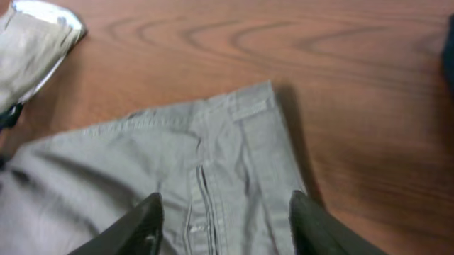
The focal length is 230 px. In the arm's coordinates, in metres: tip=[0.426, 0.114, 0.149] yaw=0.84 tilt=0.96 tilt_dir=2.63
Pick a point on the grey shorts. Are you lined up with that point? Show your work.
Grey shorts: at (201, 151)
Spot straight below the gripper: (267, 232)
Offset right in the picture ≈ -0.070 m
Offset up in the picture ≈ 0.085 m
Picture right, in the arm's axes = (cos(yaw), sin(yaw)) = (cos(0.84), sin(0.84)) = (0.667, 0.745)
Picture up, in the arm's axes = (-sin(yaw), cos(yaw)) = (-0.745, 0.667)
Move = offset right · picture right + offset up · picture up = -0.070 · (0.667, 0.745) + 0.085 · (-0.745, 0.667) = (-0.110, 0.005) m
New position = tip + move = (0.426, 0.114) + (-0.110, 0.005) = (0.316, 0.119) m
Distance to move = √((-0.110)² + 0.005²) = 0.110 m
Lined up (within 0.02 m)? 0.110 ≥ 0.02, so no
